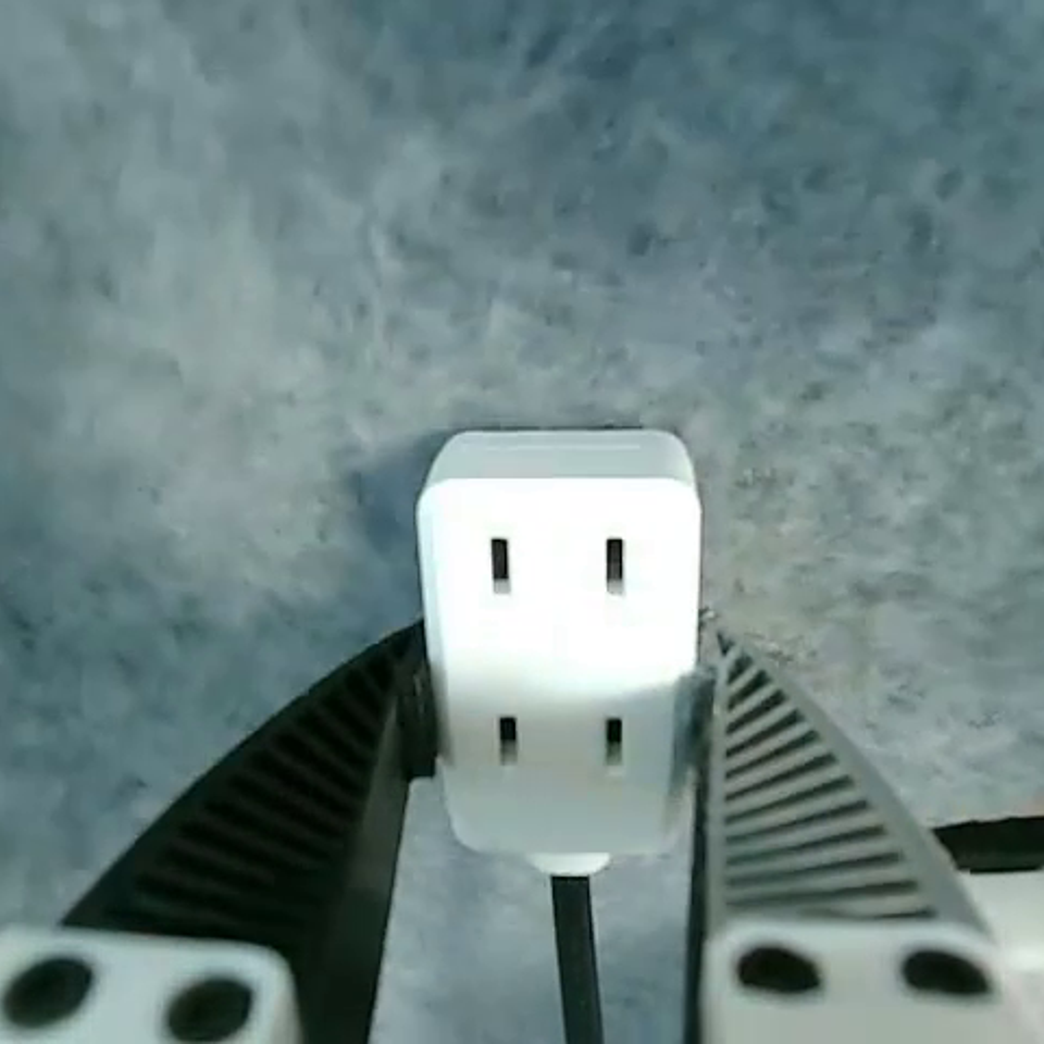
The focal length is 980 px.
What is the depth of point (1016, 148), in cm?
11.8
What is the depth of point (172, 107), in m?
0.118
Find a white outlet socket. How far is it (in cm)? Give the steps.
Location: (562, 620)
Edge pixels: (429, 657), (696, 652)
Apparent size = √((696 - 429)² + (657 - 652)²) = 267 px
Actual size ≈ 3.3 cm
Depth = focal length × actual size / apparent size = 980 × 3.3 / 267 = 12.1 cm
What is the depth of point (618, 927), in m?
0.173
